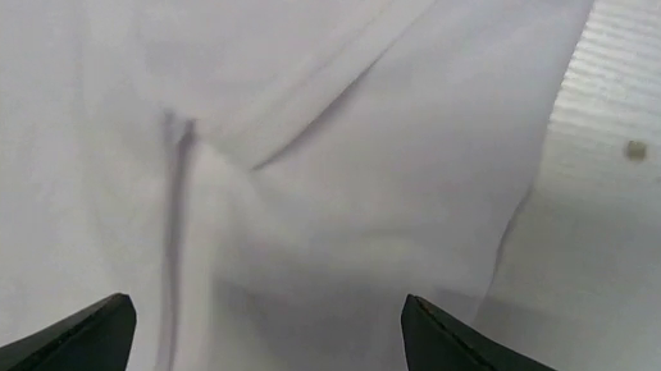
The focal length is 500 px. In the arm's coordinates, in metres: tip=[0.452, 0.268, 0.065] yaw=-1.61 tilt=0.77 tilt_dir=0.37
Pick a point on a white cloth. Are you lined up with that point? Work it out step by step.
White cloth: at (367, 82)
Going straight down, the gripper lands at: (319, 269)
Error right in the image ≈ 0.016 m
Error up in the image ≈ 0.069 m
Image right, in the arm's axes = (cos(yaw), sin(yaw)) = (cos(-1.61), sin(-1.61)) = (-0.039, -0.999)
Image up, in the arm's axes = (-sin(yaw), cos(yaw)) = (0.999, -0.039)
Move = error right * image right + error up * image up = 0.016 * (-0.039, -0.999) + 0.069 * (0.999, -0.039) = (0.068, -0.019) m
Target = tip + move = (0.452, 0.268) + (0.068, -0.019) = (0.520, 0.249) m
Length of the move = sqrt(0.068^2 + (-0.019)^2) = 0.071 m
Lined up (within 0.02 m)? 0.071 >= 0.02, so no
